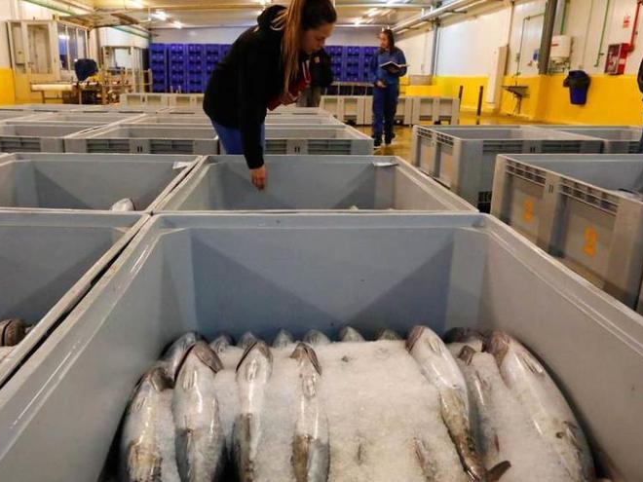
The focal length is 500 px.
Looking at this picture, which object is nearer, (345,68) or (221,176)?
(221,176)

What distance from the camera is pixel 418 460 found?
960mm

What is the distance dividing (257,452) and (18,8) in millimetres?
11417

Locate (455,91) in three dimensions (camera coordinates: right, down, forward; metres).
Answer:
(3.46, -3.90, 13.15)

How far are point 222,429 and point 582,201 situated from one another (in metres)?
1.48

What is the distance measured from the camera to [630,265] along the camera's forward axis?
155cm

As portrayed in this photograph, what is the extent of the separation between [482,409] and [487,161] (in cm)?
212

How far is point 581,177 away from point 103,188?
2.19m

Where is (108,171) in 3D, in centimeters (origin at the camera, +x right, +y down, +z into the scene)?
(-95, -31, 215)

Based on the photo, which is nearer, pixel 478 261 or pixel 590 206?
pixel 478 261

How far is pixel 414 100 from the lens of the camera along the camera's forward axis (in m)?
9.16

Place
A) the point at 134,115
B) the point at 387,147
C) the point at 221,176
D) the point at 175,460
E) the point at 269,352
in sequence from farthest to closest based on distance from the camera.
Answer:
1. the point at 387,147
2. the point at 134,115
3. the point at 221,176
4. the point at 269,352
5. the point at 175,460

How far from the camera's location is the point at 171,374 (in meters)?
1.11

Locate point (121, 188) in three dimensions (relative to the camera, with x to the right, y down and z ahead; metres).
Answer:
(-0.90, -0.24, 2.17)

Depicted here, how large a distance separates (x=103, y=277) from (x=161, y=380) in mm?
270

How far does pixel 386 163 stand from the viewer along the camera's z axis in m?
2.25

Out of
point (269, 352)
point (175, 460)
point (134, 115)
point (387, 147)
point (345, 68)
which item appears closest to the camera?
point (175, 460)

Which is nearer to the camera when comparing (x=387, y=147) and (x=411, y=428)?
(x=411, y=428)

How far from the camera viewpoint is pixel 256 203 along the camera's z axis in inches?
91.2

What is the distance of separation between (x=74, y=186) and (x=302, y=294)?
1375 millimetres

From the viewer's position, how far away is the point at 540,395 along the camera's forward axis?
41.3 inches

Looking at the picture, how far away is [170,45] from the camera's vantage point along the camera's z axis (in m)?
16.4

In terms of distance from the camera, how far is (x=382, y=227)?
138cm
